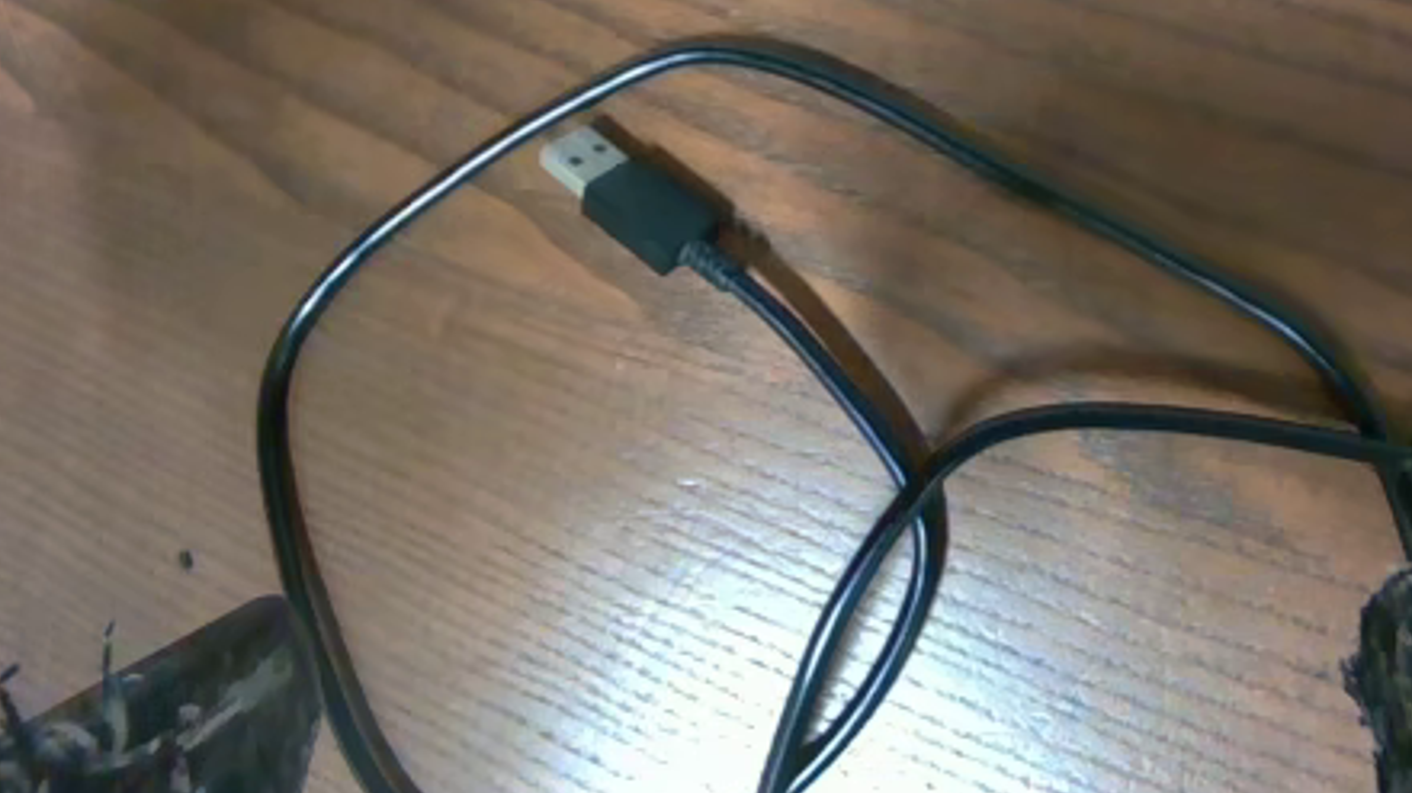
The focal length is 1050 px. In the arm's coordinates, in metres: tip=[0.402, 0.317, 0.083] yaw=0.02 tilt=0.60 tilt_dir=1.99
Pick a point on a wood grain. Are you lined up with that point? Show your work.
Wood grain: pixel (1381, 8)
Spot straight below the gripper: (945, 587)
Gap right in the image: about 0.071 m
Gap up in the image: about 0.093 m
Image right, in the arm's axes = (cos(yaw), sin(yaw)) = (cos(0.02), sin(0.02)) = (1.000, 0.020)
Image up, in the arm's axes = (-sin(yaw), cos(yaw)) = (-0.020, 1.000)
Move = gap right * image right + gap up * image up = 0.071 * (1.000, 0.020) + 0.093 * (-0.020, 1.000) = (0.069, 0.094) m
Target = tip + move = (0.402, 0.317) + (0.069, 0.094) = (0.471, 0.411) m
Distance to move = sqrt(0.069^2 + 0.094^2) = 0.117 m
Lined up (within 0.02 m)? 0.117 >= 0.02, so no
